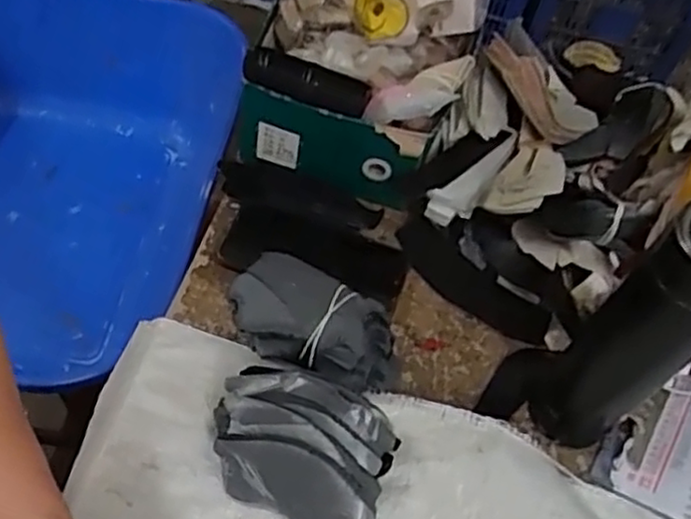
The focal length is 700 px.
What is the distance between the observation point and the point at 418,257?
0.663 metres

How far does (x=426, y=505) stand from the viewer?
513mm

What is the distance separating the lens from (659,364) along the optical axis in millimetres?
490

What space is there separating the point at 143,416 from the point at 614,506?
36.7 cm

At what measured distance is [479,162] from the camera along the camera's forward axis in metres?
0.694

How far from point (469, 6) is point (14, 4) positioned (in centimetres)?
66.6

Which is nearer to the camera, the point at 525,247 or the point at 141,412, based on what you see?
the point at 141,412

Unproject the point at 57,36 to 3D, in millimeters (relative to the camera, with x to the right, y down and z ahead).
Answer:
(-420, -323, 1020)

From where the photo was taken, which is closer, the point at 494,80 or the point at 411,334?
the point at 411,334

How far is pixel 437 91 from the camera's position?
646 mm

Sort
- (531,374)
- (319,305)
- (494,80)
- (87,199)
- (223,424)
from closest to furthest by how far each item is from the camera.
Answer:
(223,424) < (319,305) < (531,374) < (494,80) < (87,199)

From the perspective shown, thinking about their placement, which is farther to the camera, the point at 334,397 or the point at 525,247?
the point at 525,247

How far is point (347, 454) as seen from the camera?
1.623ft

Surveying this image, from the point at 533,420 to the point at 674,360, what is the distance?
0.445ft

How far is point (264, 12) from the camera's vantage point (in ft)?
6.551

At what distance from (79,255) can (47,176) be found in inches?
6.59

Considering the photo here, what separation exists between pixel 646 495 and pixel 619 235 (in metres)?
0.217

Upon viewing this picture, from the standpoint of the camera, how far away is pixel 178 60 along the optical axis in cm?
97.7

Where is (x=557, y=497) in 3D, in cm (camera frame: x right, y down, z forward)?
(15.0, 17.0, 50.5)

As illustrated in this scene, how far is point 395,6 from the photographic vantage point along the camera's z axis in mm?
670

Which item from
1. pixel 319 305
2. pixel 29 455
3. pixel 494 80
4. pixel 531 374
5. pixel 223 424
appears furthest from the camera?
pixel 494 80

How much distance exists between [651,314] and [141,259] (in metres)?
0.635

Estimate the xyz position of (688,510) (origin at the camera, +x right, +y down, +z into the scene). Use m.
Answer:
(0.259, 0.191, 0.548)
